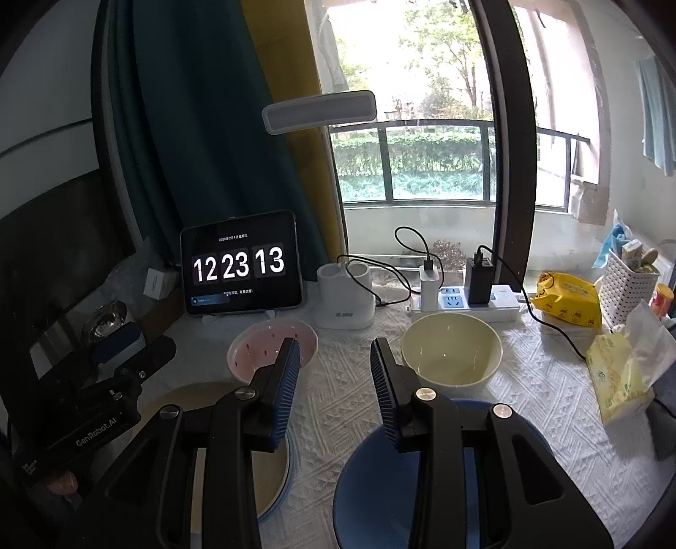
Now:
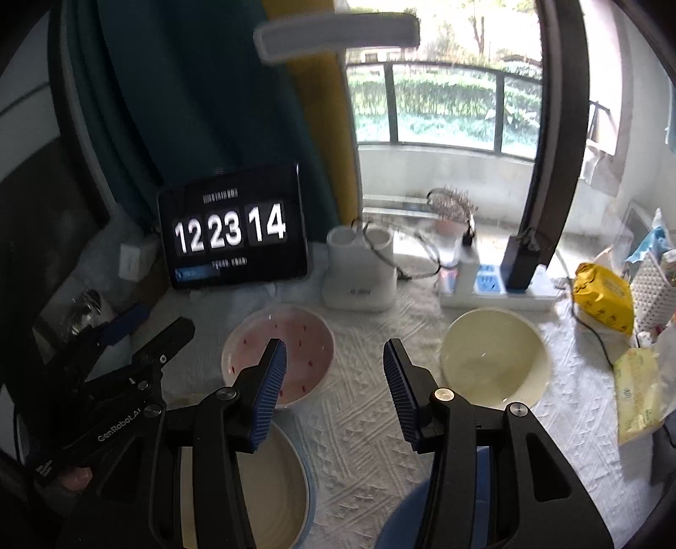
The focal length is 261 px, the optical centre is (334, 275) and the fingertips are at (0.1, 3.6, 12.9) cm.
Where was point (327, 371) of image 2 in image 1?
[313, 371]
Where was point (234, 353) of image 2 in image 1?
[237, 354]
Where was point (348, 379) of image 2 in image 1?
[330, 377]
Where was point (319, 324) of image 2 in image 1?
[308, 331]
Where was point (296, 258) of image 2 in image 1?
[292, 289]
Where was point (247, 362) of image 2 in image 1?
[262, 363]
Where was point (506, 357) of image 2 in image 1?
[468, 355]
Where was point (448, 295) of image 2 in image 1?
[417, 312]
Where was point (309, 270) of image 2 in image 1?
[303, 301]
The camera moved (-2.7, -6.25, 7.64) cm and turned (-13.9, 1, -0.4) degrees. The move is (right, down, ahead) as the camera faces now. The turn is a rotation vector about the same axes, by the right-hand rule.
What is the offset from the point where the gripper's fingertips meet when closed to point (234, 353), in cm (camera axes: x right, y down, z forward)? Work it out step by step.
Match in image 1: (237, 354)
Lens distortion: small
With the camera's turn undone = (237, 354) rotated by (13.9, -1, 0.4) degrees = (236, 288)
Parallax in y = 288 - 353 = -65 px
Pixels from centre = 288 - 275 = 13 px
Depth = (focal length · move down - pixels from centre · move ahead) / parallax = (261 · (-6.25) - 13 · 7.64) / (-65) = (-1631.25 - 99.32) / (-65) = -1730.57 / (-65) = 26.6 cm
Right of the camera ≈ -11.2 cm
Down from the camera ≈ 8.6 cm
Offset = (right, down, depth) - fingertips = (-11.2, 8.6, 26.6) - (0.1, 3.6, 12.9) = (-11.3, 5.0, 13.7) cm
Between the fingers? no
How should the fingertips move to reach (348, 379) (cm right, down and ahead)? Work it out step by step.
Match in image 1: (330, 377)
Lens distortion: small
With the camera's turn undone = (330, 377) rotated by (13.9, -1, 0.4) degrees = (325, 309)
Parallax in y = 309 - 379 = -70 px
Pixels from centre = 309 - 275 = 34 px
Depth = (focal length · move down - pixels from centre · move ahead) / parallax = (261 · (-6.25) - 34 · 7.64) / (-70) = (-1631.25 - 259.76) / (-70) = -1891.01 / (-70) = 27.0 cm
Right of the camera ≈ 1.5 cm
Down from the camera ≈ 11.3 cm
Offset = (right, down, depth) - fingertips = (1.5, 11.3, 27.0) - (0.1, 3.6, 12.9) = (1.4, 7.7, 14.1) cm
Between the fingers? no
